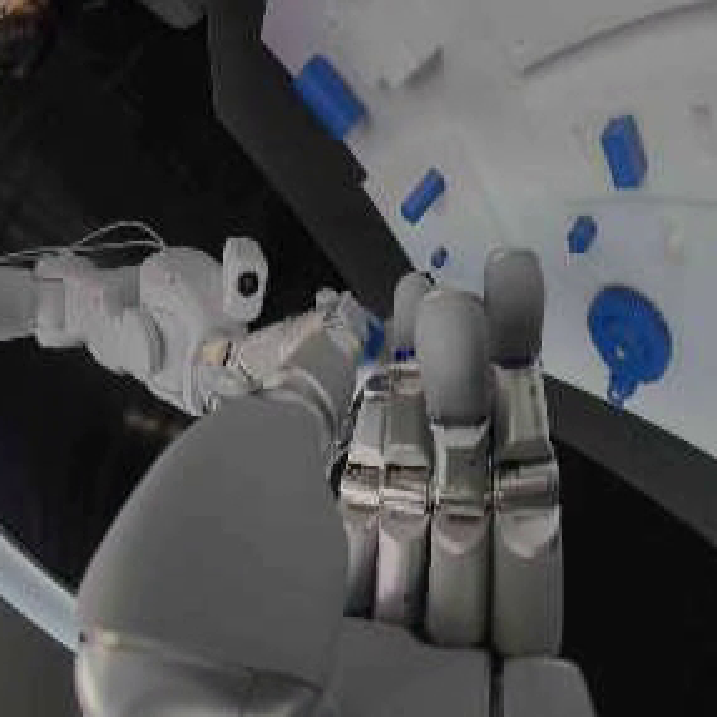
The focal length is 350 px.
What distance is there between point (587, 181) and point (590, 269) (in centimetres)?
6.0

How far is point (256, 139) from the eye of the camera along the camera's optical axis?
55.9 cm

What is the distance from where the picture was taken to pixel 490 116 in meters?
0.192

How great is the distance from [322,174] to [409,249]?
0.172 meters

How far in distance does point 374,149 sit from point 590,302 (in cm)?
22.3

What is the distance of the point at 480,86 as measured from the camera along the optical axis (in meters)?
0.182

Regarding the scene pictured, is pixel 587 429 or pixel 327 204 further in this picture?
pixel 327 204

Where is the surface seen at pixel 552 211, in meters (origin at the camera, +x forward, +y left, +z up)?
(0.202, -0.129, 0.079)

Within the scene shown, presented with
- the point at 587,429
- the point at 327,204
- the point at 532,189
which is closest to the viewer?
the point at 532,189

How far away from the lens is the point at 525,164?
195 millimetres

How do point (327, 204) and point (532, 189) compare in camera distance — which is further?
point (327, 204)

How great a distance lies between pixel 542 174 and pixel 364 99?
0.531 ft

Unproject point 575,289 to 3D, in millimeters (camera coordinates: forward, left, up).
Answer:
(230, -163, 45)

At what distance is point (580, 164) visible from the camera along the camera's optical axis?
16.0cm

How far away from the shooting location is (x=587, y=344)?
26.1cm

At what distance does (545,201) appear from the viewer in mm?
203

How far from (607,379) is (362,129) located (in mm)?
293

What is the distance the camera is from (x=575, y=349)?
0.281 m

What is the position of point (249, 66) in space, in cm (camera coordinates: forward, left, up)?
(37.6, 12.9, 31.2)

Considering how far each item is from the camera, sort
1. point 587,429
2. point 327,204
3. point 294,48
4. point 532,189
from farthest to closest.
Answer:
point 327,204 → point 587,429 → point 294,48 → point 532,189

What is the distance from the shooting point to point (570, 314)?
0.256m

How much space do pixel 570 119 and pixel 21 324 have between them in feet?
2.046
